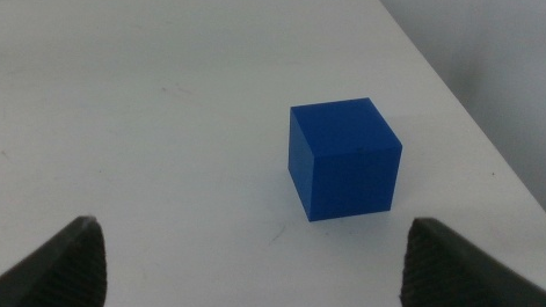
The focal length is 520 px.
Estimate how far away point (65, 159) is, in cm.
36.5
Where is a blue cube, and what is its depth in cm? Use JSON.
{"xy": [346, 145], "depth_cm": 29.0}
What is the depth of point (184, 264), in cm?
28.8
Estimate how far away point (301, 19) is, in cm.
54.9
